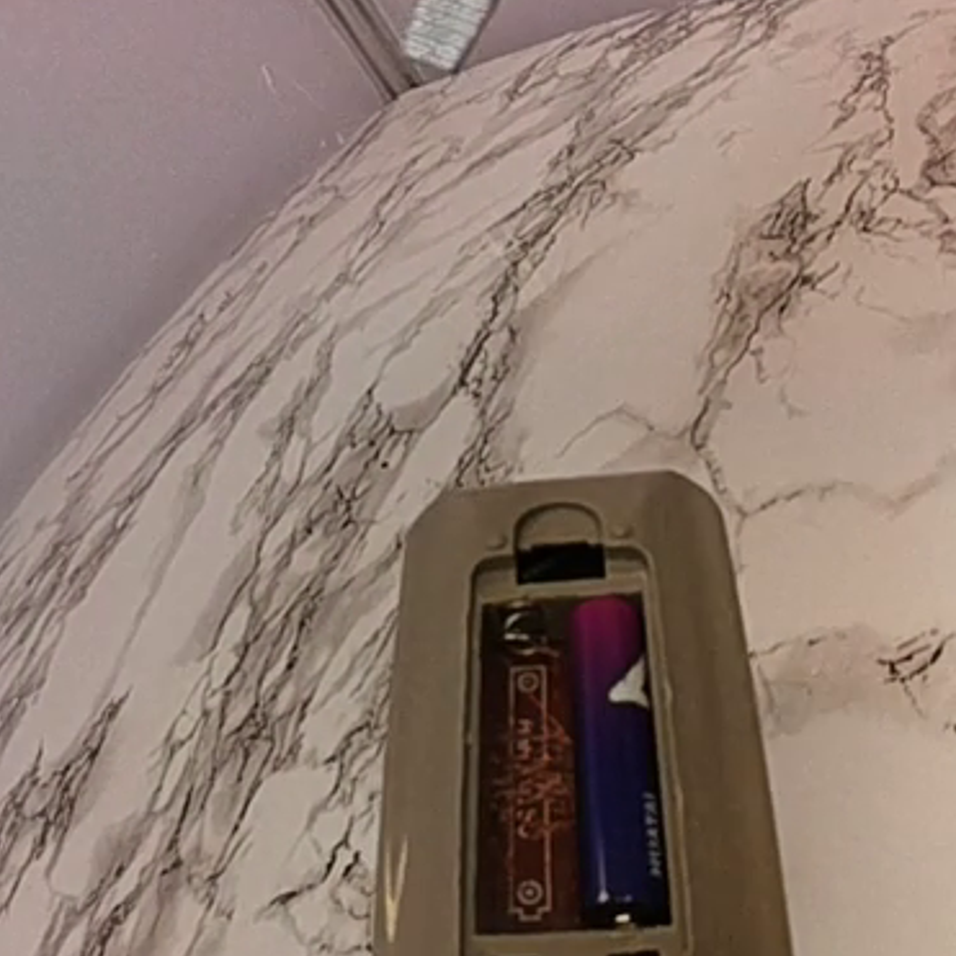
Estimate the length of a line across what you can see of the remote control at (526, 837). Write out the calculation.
True size ≈ 4.7 cm
Endpoints: (380, 837), (776, 837)
Apparent size = 776 - 380 = 396 px
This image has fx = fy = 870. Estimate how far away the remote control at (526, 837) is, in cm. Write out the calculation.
Depth = focal length · true size / apparent size = 870 · 4.7 / 396 = 10.3 cm
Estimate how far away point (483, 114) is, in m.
0.516
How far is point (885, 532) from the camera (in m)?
0.180
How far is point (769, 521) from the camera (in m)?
0.196
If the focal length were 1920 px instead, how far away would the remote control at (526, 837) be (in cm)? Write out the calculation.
Depth = focal length · true size / apparent size = 1920 · 4.7 / 396 = 22.8 cm
